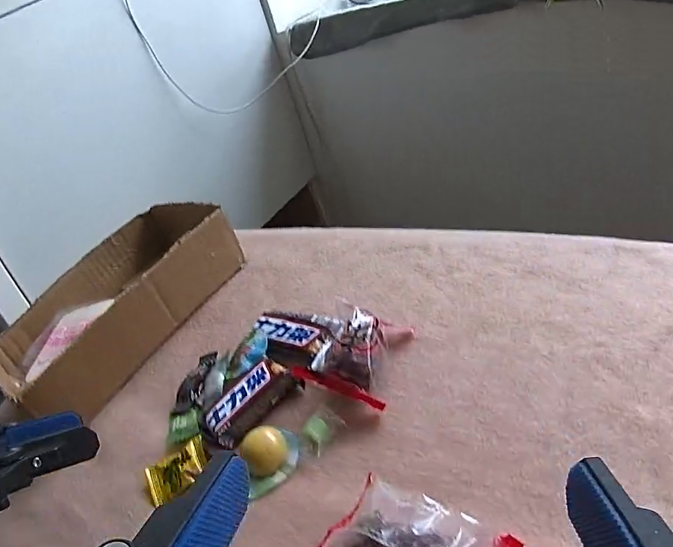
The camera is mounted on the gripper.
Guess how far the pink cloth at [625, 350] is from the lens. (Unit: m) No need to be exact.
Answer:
0.23 meters
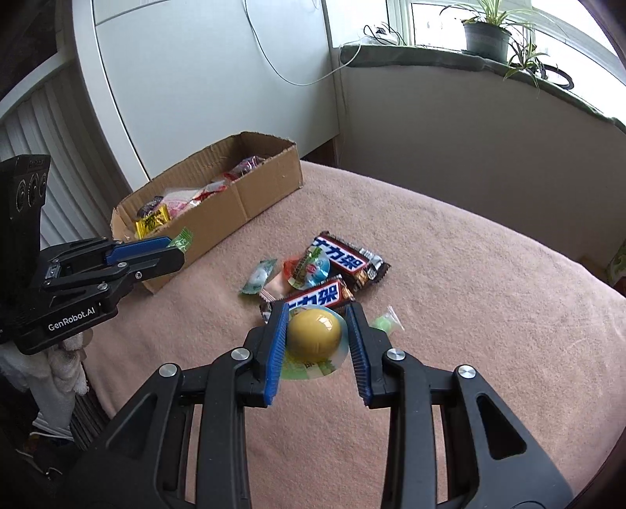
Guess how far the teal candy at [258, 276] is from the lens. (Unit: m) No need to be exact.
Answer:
0.23 meters
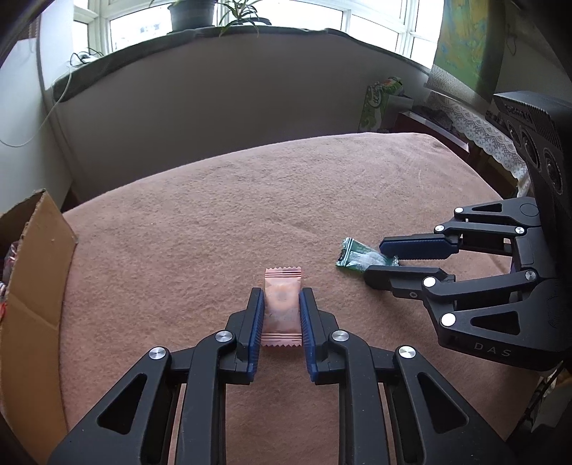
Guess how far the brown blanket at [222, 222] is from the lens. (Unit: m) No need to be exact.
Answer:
0.17 meters
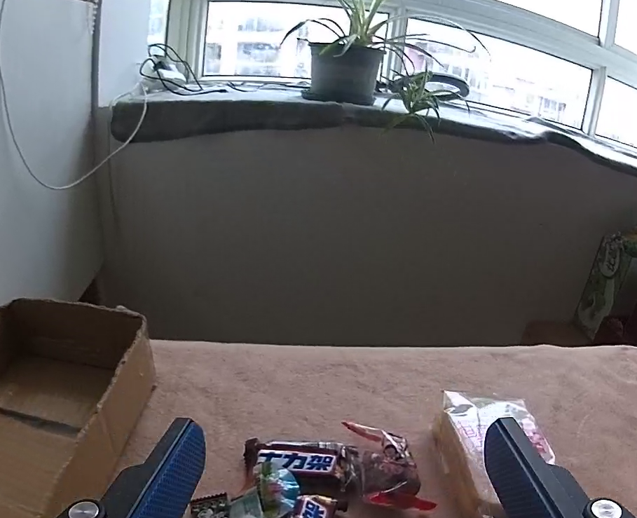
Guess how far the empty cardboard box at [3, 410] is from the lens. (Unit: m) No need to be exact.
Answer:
0.28 meters
